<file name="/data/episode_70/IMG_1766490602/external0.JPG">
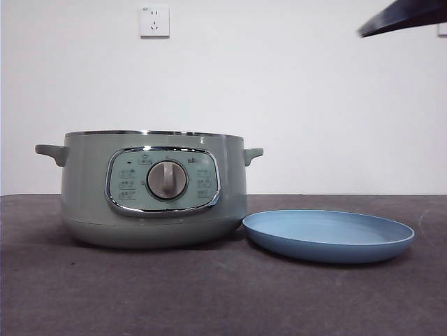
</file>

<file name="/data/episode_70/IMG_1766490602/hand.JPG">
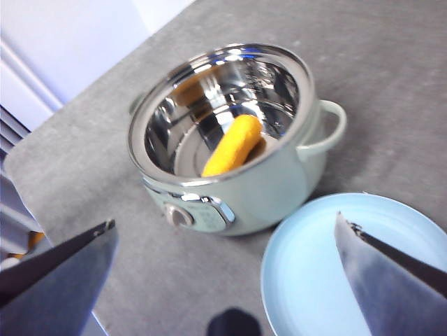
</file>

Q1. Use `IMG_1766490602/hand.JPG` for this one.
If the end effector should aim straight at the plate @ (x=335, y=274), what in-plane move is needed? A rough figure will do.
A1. 0.12 metres right and 0.16 metres down, then it's aligned.

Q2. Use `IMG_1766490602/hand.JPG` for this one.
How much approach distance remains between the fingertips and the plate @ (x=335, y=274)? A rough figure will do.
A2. 0.17 metres ahead.

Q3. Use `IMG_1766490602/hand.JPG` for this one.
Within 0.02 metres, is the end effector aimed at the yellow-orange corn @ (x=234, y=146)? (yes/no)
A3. No.

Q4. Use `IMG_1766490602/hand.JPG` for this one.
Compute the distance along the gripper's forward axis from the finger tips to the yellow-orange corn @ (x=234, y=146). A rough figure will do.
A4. Roughly 0.27 metres.

